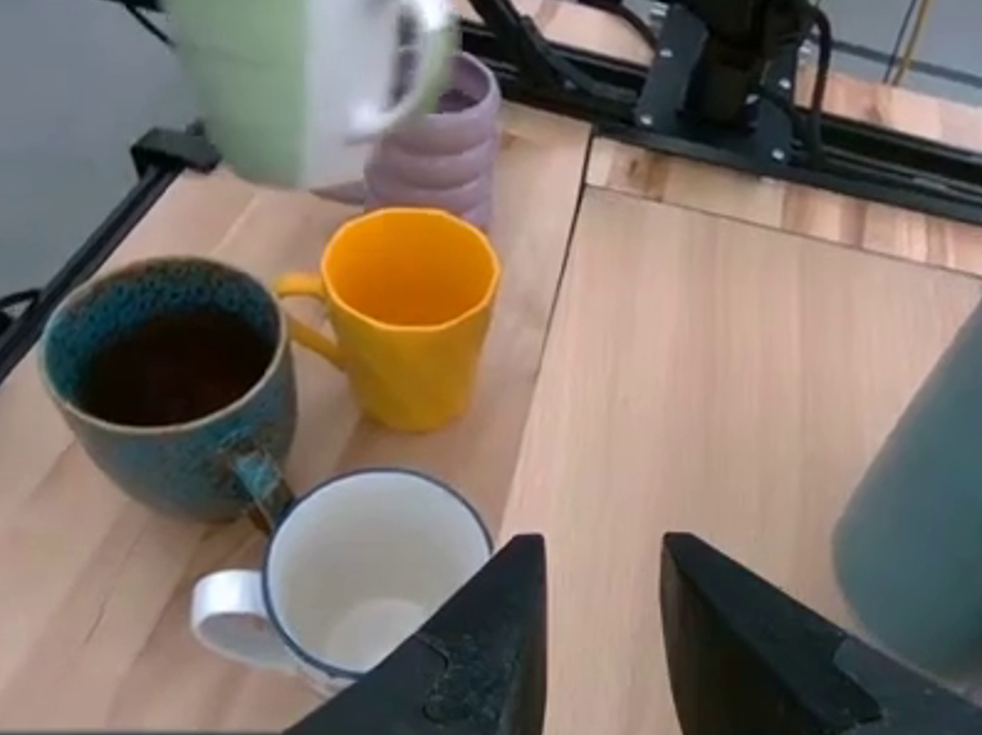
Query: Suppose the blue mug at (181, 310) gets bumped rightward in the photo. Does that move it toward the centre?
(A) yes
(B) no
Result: A
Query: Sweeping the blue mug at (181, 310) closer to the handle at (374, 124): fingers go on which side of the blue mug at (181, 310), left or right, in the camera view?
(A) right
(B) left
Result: B
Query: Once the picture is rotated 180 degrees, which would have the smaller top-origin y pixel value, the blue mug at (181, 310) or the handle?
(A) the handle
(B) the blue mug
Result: B
